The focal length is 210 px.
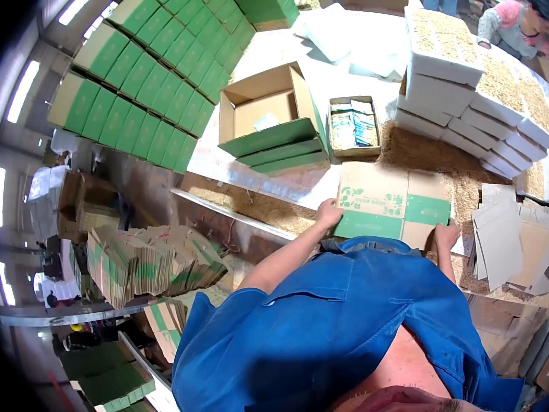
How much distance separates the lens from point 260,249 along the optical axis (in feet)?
5.29

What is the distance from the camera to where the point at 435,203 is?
57.5cm

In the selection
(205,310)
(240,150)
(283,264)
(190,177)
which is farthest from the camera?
(190,177)

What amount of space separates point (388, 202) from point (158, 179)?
7.475 ft

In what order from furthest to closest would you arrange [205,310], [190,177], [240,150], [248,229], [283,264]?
[248,229]
[190,177]
[240,150]
[283,264]
[205,310]

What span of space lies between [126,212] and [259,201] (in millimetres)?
2175

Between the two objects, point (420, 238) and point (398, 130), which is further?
point (398, 130)

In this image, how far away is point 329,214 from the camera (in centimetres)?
59.6

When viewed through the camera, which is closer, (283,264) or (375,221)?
(283,264)

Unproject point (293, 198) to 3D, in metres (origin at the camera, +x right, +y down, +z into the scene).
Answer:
(0.070, -0.030, 0.791)

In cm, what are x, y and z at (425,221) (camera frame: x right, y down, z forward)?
(51.2, 5.5, 58.7)

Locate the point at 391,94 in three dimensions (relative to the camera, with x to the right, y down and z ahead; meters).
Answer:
(0.471, -0.465, 0.679)

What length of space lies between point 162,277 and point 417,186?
137.4 centimetres

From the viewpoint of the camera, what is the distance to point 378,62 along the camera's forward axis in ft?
2.14

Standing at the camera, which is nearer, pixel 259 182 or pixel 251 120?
pixel 251 120

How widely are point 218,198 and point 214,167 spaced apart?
171 mm

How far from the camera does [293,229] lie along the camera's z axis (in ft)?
2.86

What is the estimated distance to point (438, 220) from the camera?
1.855ft

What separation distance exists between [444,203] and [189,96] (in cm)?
116.0

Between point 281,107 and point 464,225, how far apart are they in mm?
741

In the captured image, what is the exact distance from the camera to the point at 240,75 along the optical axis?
3.267ft

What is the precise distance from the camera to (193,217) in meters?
1.88

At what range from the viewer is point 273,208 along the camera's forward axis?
3.097ft
